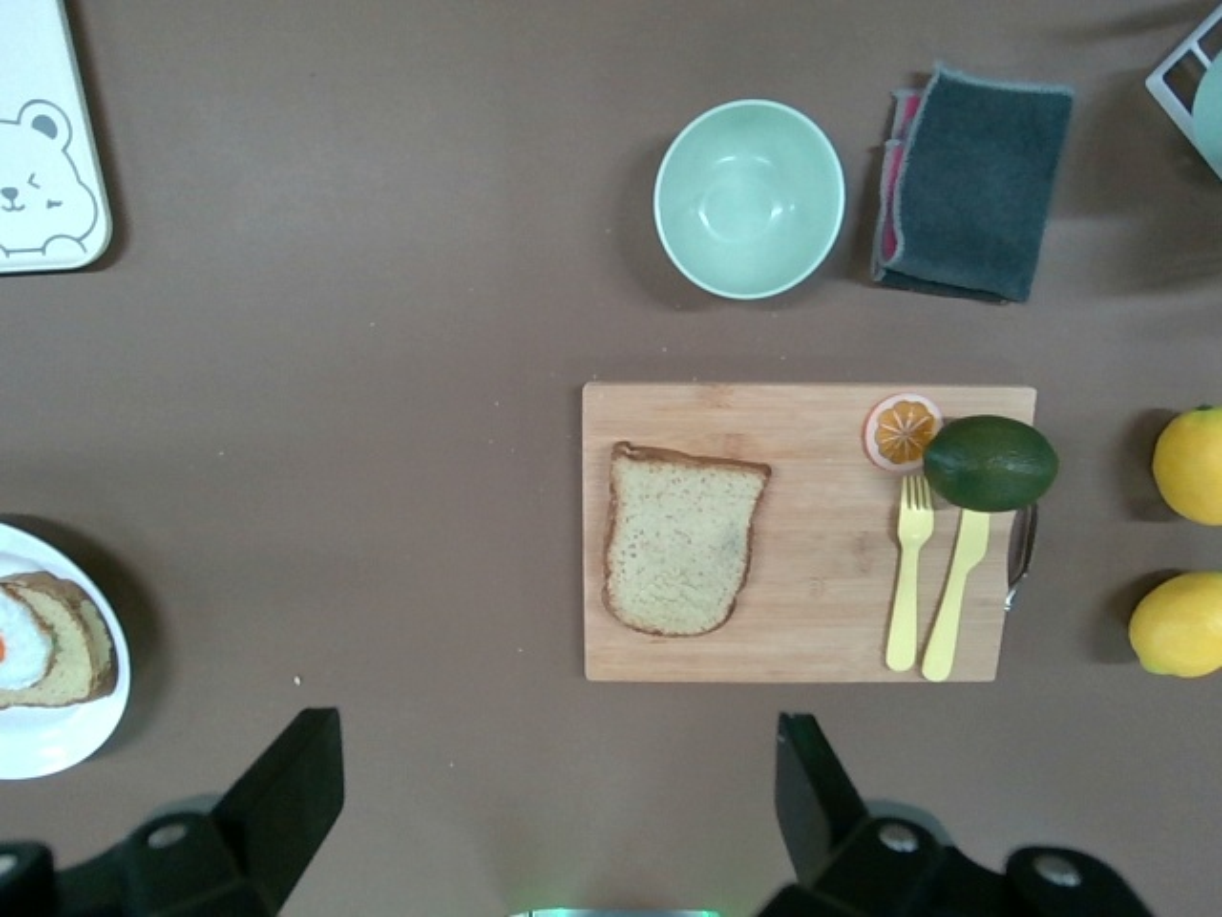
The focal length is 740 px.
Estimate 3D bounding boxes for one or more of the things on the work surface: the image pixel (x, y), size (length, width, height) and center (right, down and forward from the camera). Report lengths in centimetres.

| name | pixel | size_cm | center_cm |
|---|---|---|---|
| dark green cloth | [974, 188] | [14.1, 10.8, 3.7] | [24.4, -18.2, 49.3] |
| mint green bowl | [749, 195] | [11.9, 11.7, 4.7] | [8.8, -16.9, 49.4] |

